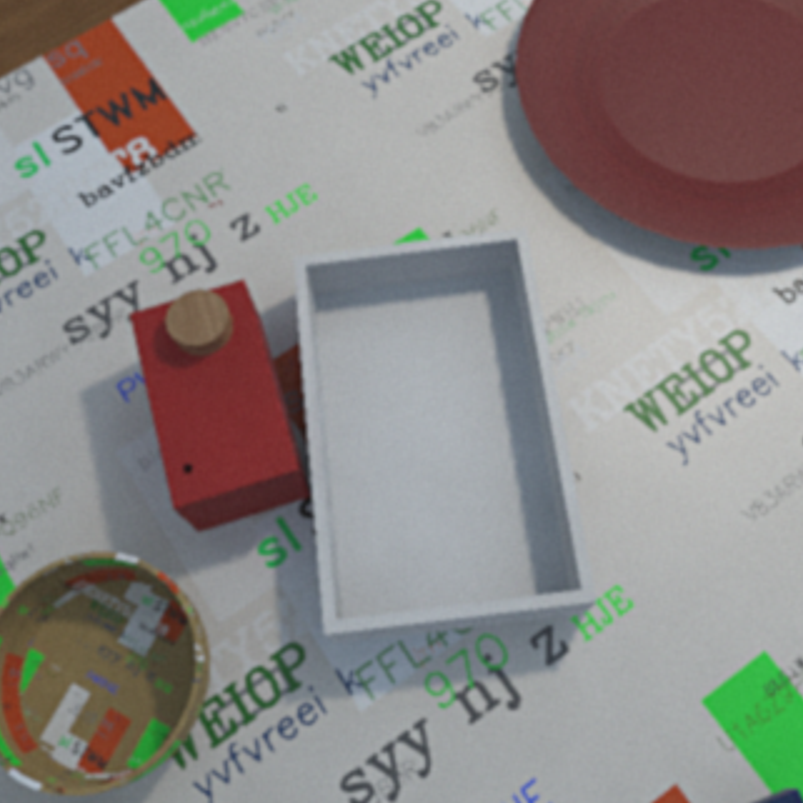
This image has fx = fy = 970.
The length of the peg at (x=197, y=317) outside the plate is 1.2 centimeters.
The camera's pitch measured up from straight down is 20°.
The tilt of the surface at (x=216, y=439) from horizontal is 0°.
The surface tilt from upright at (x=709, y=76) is 90°.
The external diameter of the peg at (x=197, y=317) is 2.9 centimeters.
